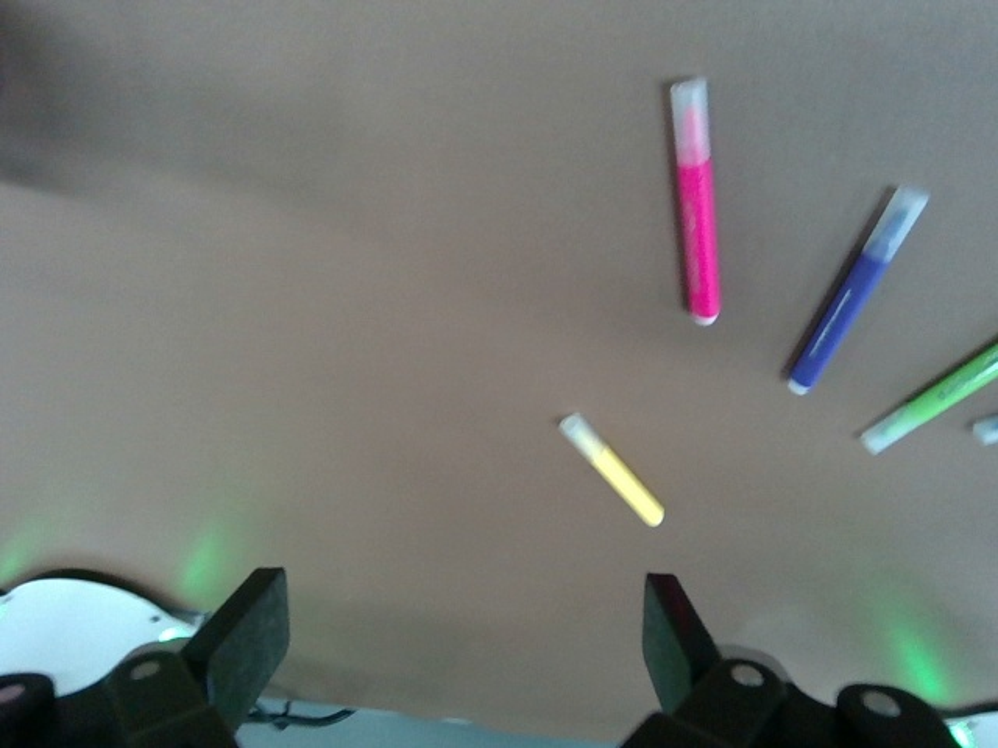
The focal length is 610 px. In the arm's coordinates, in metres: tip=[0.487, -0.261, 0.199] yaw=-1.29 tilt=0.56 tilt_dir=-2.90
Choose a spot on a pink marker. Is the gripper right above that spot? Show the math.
Pink marker: at (697, 203)
Going straight down, the gripper lands at: (490, 261)
Offset right in the picture ≈ 0.105 m
Offset up in the picture ≈ 0.036 m
Picture right, in the arm's axes = (cos(yaw), sin(yaw)) = (cos(-1.29), sin(-1.29)) = (0.277, -0.961)
Picture up, in the arm's axes = (-sin(yaw), cos(yaw)) = (0.961, 0.277)
Move = offset right × picture right + offset up × picture up = 0.105 × (0.277, -0.961) + 0.036 × (0.961, 0.277) = (0.064, -0.091) m
Target = tip + move = (0.487, -0.261) + (0.064, -0.091) = (0.551, -0.352) m
Distance to move = √(0.064² + (-0.091)²) = 0.111 m
Lined up (within 0.02 m)? 0.111 ≥ 0.02, so no
